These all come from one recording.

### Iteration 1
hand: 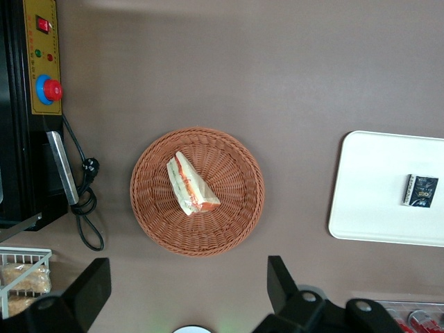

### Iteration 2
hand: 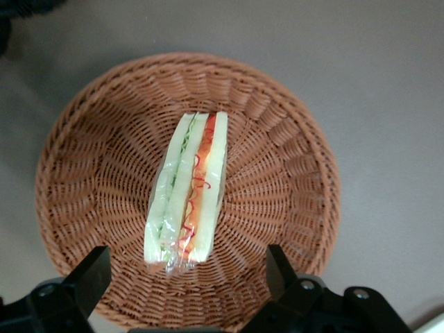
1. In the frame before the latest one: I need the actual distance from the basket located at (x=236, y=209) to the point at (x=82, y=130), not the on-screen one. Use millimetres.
Around 398 mm.
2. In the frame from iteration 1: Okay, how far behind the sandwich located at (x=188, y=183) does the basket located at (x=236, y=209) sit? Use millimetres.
Roughly 100 mm farther from the camera.
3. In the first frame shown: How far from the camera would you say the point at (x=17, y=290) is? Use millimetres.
Looks like 648 mm.
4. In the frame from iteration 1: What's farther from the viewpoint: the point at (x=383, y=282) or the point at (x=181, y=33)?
I'd go with the point at (x=383, y=282).
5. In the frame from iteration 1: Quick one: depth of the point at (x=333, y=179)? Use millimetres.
Its depth is about 643 mm.
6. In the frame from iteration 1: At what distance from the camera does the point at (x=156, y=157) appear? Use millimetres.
Depth: 590 mm.
